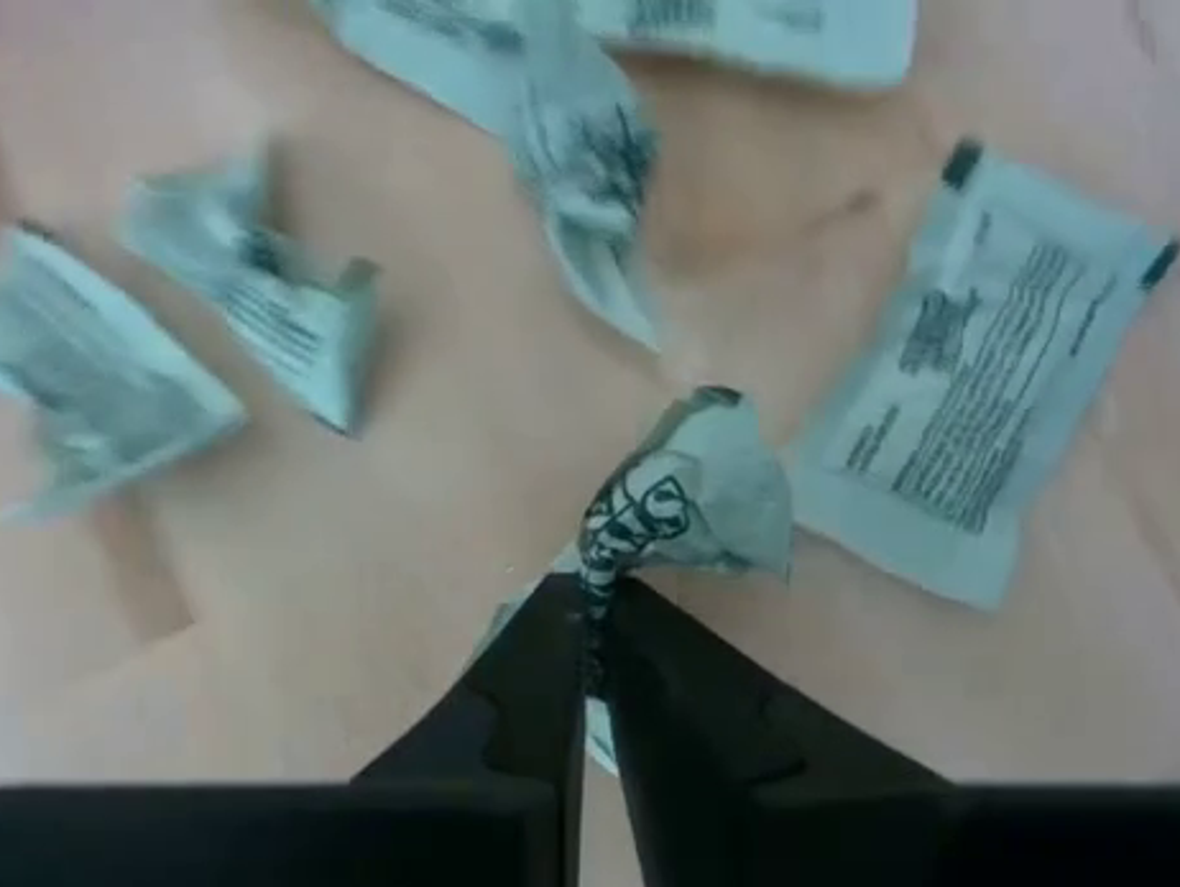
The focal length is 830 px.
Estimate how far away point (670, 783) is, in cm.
7.4
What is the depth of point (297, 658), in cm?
12.3
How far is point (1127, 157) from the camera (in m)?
0.116
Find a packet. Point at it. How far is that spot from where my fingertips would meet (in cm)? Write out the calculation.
Where the fingertips would meet: pixel (597, 612), depth ~ 11.0 cm
Packet: pixel (925, 456), depth ~ 11.4 cm
Ahead = object depth - fingertip depth = 11.4 - 11.0 = 0.4 cm
Right of the fingertips ~ 4.6 cm
Down from the fingertips ~ -2.1 cm
Straight-line distance = sqrt(ahead**2 + right**2 + down**2) = sqrt(0.4**2 + 4.6**2 + (-2.1)**2) = 5.1 cm
